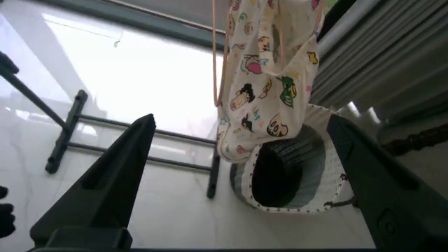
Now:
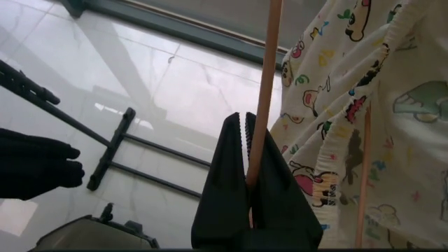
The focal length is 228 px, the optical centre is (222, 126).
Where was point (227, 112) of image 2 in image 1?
[177, 87]
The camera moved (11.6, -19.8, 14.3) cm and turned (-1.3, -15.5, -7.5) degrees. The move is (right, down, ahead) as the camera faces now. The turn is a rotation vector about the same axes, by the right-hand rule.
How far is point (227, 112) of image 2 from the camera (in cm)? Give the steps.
Same point in image 1: (177, 87)
Lens distortion: small
Without the rotation = (177, 87) rotated by (1.3, 15.5, 7.5) degrees = (245, 81)
Parallax in y = 81 - 112 = -31 px
Pixels from centre = 81 - 126 = -45 px
Depth = (focal length × move down - pixels from centre × move ahead) / parallax = (228 × (-19.8) - (-45) × 14.3) / (-31) = (-4514.4 - (-643.5)) / (-31) = -3870.9 / (-31) = 124.9 cm
